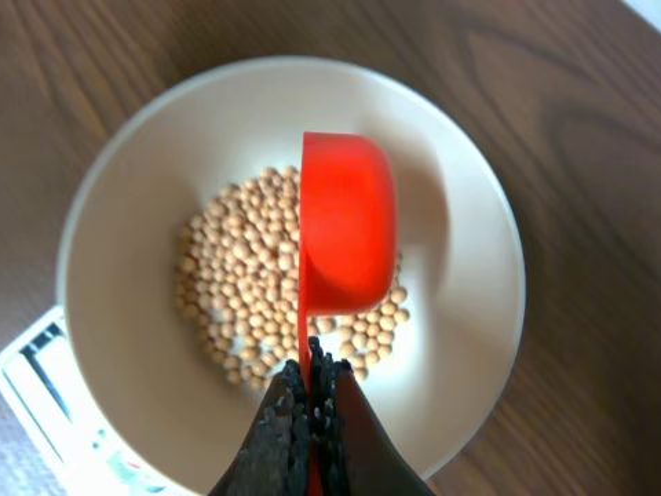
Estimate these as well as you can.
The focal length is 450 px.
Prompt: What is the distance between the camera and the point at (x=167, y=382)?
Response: ~17.9 cm

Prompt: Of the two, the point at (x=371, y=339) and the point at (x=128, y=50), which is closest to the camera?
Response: the point at (x=371, y=339)

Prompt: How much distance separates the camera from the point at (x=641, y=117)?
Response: ~30.6 cm

